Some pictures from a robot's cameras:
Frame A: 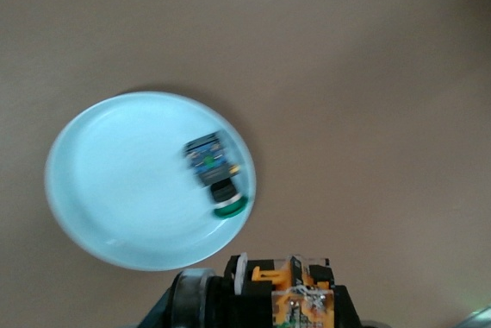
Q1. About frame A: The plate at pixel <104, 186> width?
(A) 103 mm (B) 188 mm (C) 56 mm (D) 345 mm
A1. B

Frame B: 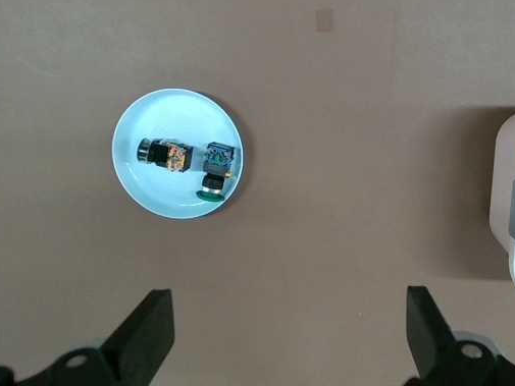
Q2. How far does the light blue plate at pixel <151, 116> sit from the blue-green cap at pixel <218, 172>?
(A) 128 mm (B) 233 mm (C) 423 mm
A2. A

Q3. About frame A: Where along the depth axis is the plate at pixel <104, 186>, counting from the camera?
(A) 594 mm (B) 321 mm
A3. B

